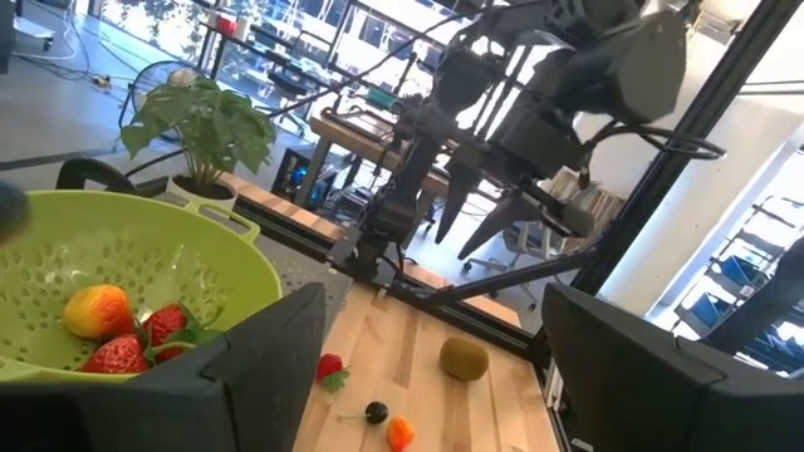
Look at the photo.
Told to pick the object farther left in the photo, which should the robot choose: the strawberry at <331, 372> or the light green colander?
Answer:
the light green colander
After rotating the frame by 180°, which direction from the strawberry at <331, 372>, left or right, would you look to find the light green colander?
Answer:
right
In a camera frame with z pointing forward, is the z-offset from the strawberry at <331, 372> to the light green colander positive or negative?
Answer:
negative
